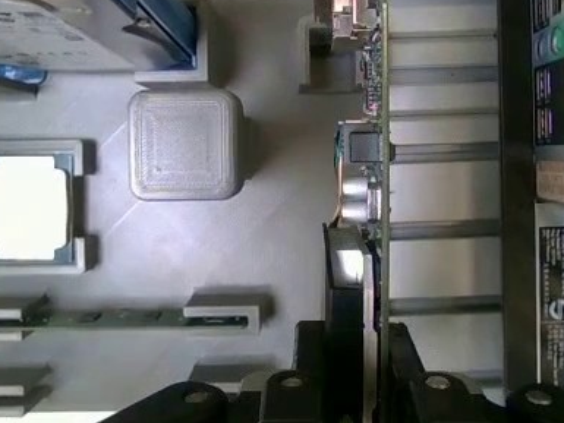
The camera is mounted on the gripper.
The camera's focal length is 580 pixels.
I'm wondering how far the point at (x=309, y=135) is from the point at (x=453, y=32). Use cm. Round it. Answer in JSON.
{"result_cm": 9}
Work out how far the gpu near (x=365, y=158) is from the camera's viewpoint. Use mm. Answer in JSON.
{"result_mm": 159}
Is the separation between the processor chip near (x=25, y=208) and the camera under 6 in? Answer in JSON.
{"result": false}
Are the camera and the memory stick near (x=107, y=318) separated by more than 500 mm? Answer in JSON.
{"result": false}
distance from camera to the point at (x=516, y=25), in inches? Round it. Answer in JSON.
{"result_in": 10}
